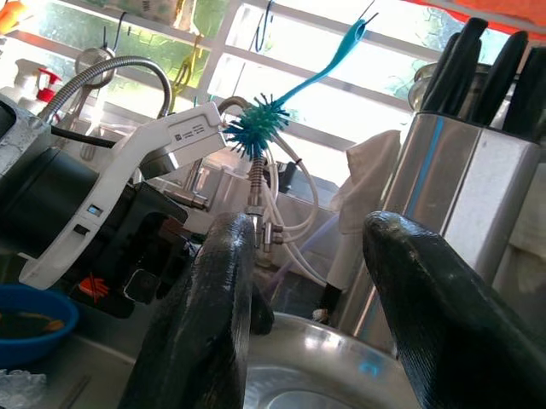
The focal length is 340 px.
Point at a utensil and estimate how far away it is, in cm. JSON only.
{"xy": [501, 74], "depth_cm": 34.0}
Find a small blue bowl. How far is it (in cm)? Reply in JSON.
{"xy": [12, 296], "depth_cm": 56.8}
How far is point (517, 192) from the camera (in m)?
0.287
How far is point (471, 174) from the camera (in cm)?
29.0
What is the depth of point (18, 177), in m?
0.142
